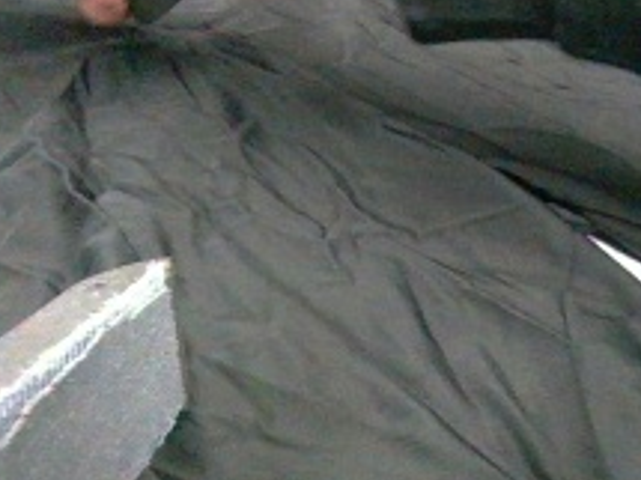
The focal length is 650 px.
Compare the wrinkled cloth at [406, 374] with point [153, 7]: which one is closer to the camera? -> the wrinkled cloth at [406, 374]
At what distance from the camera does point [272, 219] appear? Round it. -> 23 cm
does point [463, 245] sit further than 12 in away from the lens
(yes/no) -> no
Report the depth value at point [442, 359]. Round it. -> 19 cm
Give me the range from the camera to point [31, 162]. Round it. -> 24 cm
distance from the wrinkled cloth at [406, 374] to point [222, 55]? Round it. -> 18 cm
